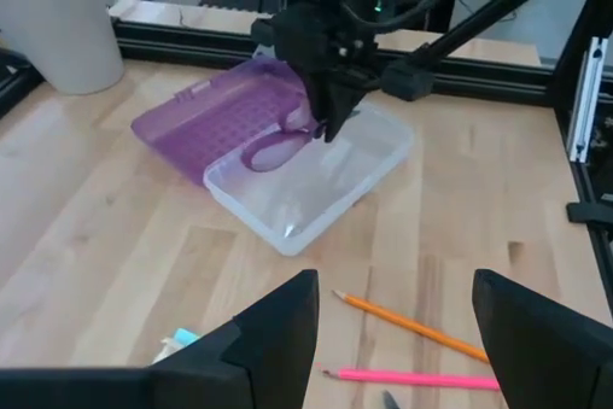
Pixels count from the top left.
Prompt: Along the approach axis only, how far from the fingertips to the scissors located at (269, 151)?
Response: about 35.8 centimeters

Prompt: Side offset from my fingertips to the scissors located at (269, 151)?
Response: 12.0 centimeters left

